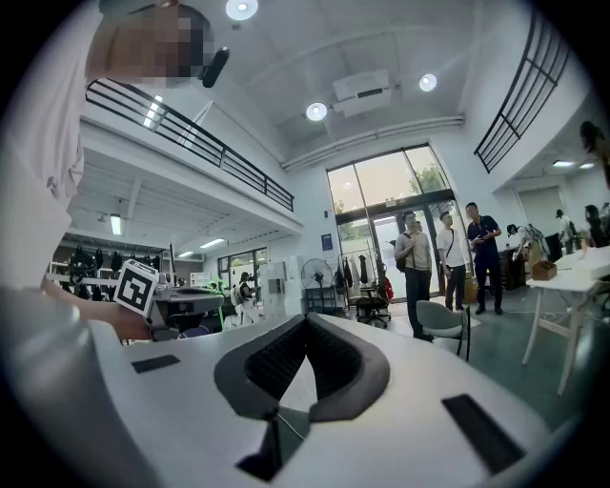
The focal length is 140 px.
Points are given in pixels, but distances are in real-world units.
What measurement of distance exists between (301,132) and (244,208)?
3746 mm

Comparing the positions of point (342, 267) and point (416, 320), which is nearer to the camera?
point (416, 320)

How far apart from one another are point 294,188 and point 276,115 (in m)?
2.33

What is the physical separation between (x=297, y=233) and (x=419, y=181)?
152.36 inches

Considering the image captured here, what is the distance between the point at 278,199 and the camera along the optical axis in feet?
12.71

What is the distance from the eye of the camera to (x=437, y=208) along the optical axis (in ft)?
9.97

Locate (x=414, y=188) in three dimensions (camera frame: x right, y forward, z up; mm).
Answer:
(3046, 3375, 1553)

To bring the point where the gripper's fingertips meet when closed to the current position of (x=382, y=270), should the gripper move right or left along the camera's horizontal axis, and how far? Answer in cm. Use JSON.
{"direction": "right", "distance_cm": 138.2}

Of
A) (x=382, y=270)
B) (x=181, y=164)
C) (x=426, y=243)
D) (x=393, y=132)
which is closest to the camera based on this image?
(x=181, y=164)

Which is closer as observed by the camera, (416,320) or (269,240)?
(416,320)

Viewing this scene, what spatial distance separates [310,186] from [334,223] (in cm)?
152.0

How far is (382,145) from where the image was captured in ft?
11.84

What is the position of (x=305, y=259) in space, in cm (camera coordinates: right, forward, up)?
(-3.0, 407.5, -47.8)

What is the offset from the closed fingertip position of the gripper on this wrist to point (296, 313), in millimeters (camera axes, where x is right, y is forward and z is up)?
(-238, 3335, -1732)

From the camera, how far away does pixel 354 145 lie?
3785 mm

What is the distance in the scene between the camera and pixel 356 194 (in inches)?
158.53

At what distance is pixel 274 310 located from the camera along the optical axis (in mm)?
3633

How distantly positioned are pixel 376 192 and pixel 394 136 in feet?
6.34

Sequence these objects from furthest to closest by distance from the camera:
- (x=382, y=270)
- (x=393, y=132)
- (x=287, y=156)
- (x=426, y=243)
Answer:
(x=287, y=156)
(x=393, y=132)
(x=382, y=270)
(x=426, y=243)

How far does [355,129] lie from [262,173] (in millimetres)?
3332

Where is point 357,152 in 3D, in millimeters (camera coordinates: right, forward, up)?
(1609, 3941, 2824)

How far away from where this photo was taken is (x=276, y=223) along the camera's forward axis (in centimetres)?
320.7

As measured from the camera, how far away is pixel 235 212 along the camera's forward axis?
2.38 m

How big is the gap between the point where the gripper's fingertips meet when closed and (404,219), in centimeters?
231.0

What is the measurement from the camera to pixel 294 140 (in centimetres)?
446.4

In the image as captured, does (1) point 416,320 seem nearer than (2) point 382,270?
Yes

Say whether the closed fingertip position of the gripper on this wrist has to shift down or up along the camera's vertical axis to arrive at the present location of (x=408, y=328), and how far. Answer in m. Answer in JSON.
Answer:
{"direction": "down", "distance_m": 1.323}
